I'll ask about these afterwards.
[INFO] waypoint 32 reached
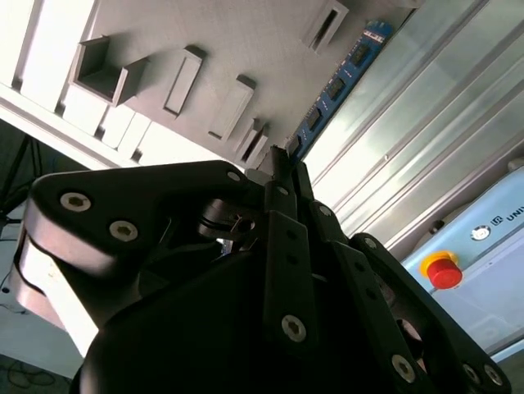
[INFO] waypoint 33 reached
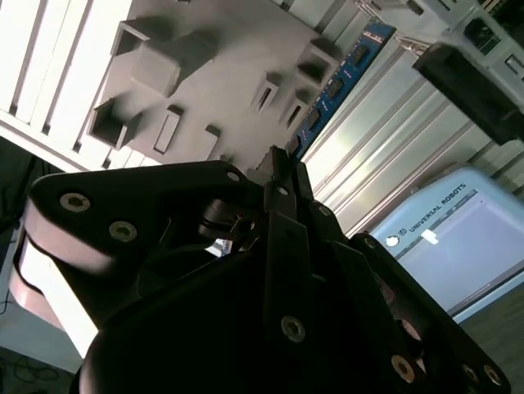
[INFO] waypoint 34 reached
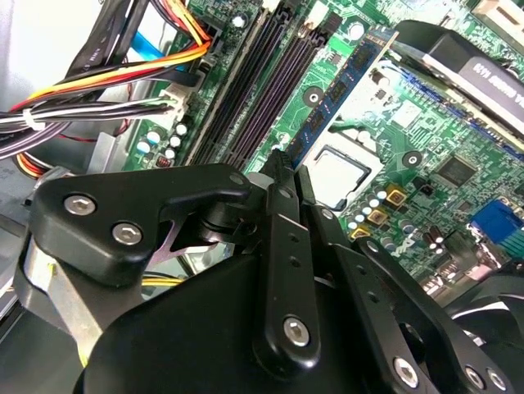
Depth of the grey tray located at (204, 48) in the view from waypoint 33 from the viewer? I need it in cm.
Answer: 30.5 centimetres
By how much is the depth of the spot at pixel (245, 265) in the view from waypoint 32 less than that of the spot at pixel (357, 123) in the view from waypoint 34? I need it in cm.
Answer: 10.4 centimetres
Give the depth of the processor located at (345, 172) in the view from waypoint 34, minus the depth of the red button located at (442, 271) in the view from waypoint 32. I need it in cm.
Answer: -9.7 centimetres
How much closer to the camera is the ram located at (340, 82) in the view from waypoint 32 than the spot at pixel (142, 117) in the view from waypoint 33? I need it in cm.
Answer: 22.1 centimetres
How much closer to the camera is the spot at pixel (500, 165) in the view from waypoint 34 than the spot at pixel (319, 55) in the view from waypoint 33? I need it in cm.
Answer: 9.1 centimetres
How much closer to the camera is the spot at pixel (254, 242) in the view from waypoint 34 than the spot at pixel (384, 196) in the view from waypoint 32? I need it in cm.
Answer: 22.1 centimetres
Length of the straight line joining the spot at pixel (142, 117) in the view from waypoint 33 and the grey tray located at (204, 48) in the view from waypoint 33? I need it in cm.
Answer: 11.6 centimetres
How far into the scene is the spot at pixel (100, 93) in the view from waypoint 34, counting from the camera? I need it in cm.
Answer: 14.3 centimetres
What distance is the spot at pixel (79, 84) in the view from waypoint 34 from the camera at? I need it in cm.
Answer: 13.0 centimetres
